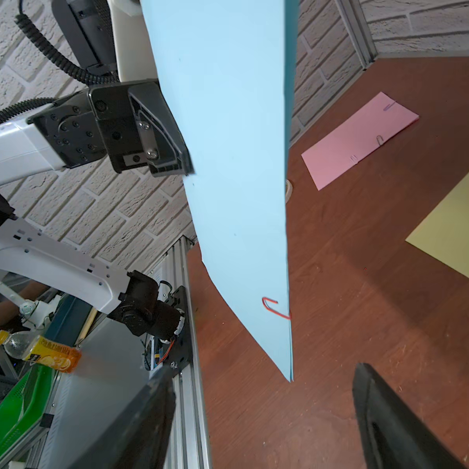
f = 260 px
Query: Is advancing the gripper 4 inches enough to take its fingertips past the red paperclip?
a: No
b: Yes
Result: b
Query: Is the perpendicular distance from the red paperclip to the gripper's pointing axis greater than 1 inch?
a: Yes
b: No
Result: b
